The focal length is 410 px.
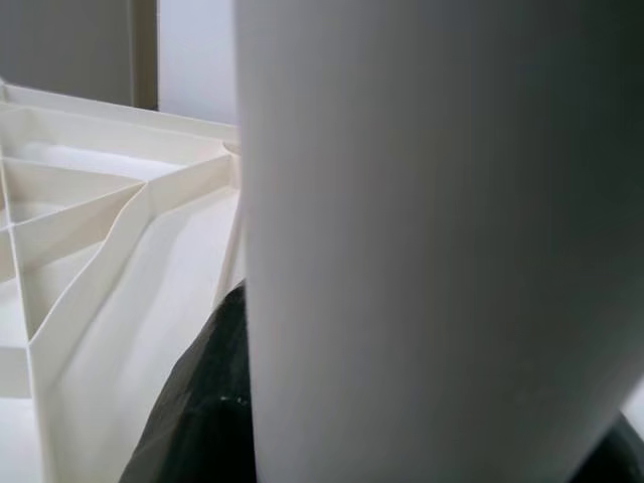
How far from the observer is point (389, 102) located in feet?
0.163

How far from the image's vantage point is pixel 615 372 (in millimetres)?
62

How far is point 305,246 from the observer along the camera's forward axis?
58 millimetres

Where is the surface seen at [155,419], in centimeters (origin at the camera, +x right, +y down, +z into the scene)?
(-2.7, 3.0, 6.5)

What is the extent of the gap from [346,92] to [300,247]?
0.022 metres

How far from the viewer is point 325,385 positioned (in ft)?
0.201

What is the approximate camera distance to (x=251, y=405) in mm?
62

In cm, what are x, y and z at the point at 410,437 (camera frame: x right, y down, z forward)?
(1.4, 3.1, 6.3)

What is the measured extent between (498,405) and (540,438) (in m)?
0.010

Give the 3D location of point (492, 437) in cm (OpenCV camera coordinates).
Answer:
(2.7, 3.1, 6.3)

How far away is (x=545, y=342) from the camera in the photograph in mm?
57

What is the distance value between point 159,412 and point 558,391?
0.062 metres

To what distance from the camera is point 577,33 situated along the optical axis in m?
0.045

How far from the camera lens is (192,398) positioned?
0.198 ft

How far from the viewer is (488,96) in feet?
0.155

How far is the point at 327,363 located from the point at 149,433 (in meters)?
0.031

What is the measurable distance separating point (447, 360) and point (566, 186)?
0.092 feet
